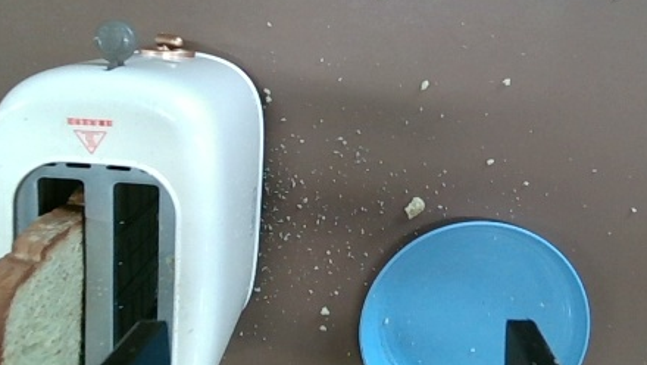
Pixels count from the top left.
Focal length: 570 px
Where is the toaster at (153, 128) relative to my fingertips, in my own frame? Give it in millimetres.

Looks like 110 millimetres left, 43 millimetres up and 147 millimetres forward.

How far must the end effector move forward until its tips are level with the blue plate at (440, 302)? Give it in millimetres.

325 millimetres forward.

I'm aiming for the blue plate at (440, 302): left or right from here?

Right, judging by the image.

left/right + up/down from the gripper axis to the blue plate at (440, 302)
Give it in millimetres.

To line the gripper up with the blue plate at (440, 302) in its own frame, it should move 66 millimetres right and 129 millimetres down.

